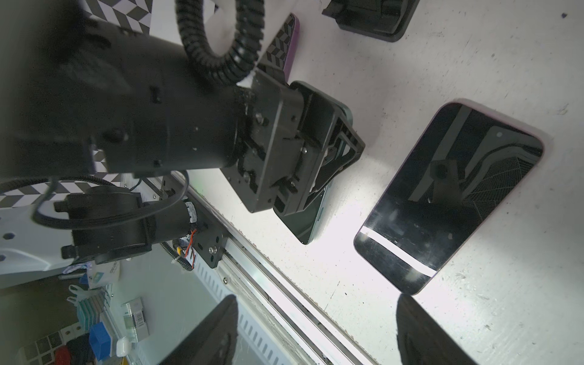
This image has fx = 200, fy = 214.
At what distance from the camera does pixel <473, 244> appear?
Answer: Roughly 16.2 centimeters
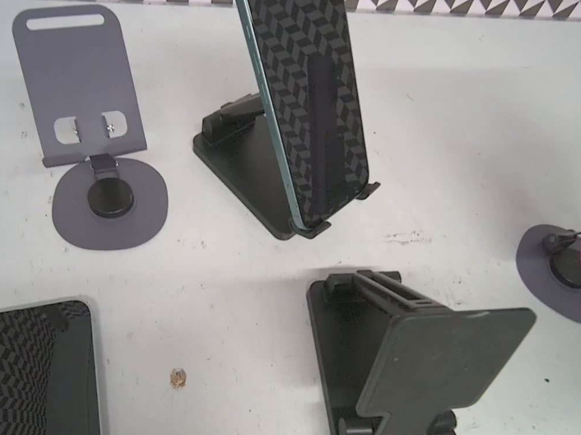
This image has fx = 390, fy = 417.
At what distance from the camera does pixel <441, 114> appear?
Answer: Roughly 43.9 centimeters
